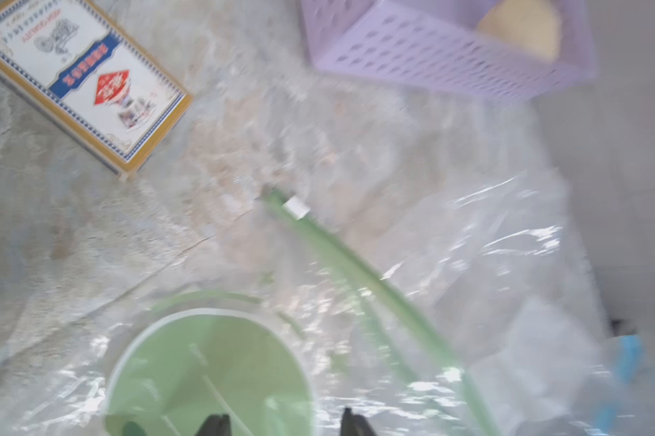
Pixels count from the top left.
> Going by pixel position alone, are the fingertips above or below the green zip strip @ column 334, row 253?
Below.
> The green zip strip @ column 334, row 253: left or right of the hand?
Right.
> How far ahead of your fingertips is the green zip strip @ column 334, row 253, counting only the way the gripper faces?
About 16.1 centimetres.
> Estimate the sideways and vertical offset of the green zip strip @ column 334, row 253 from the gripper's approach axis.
Right by 3.4 centimetres, down by 4.8 centimetres.
